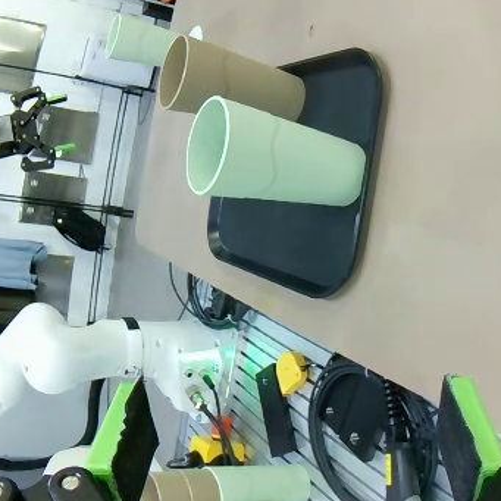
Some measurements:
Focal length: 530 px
What's the real length of the mint cup at (x=247, y=153), longest dimension? About 16.9 centimeters
What depth would a depth sensor at the camera report for the tray at (x=303, y=246)? About 59.3 centimeters
Is the breadth of the mint cup at (x=247, y=153) smaller than 4 centimeters? Nope
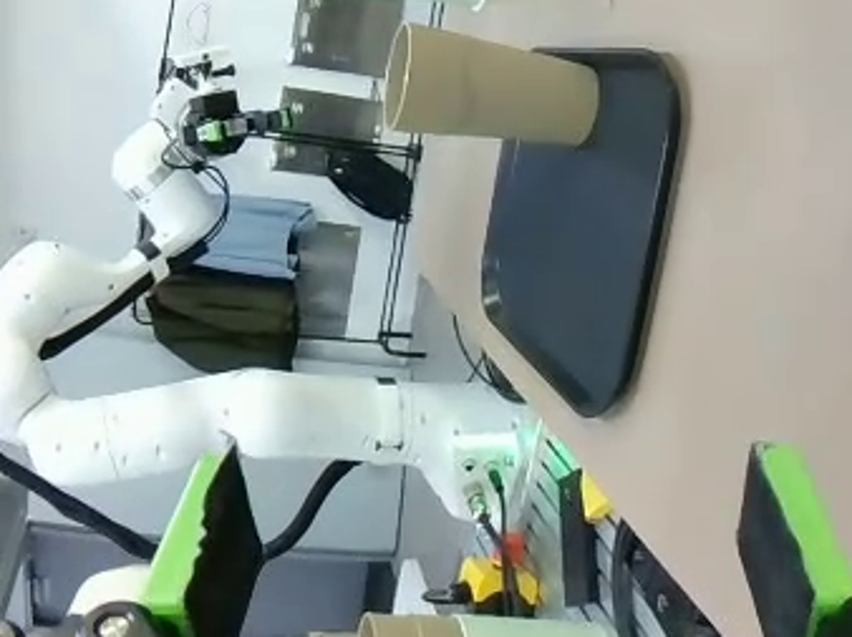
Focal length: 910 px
What's the real length of the tan cup at (x=454, y=81), longest dimension? About 16.9 centimeters
What depth would a depth sensor at the camera report for the tan cup at (x=454, y=81)? About 66.6 centimeters
Is the breadth of the tan cup at (x=454, y=81) smaller than 20 centimeters? Yep
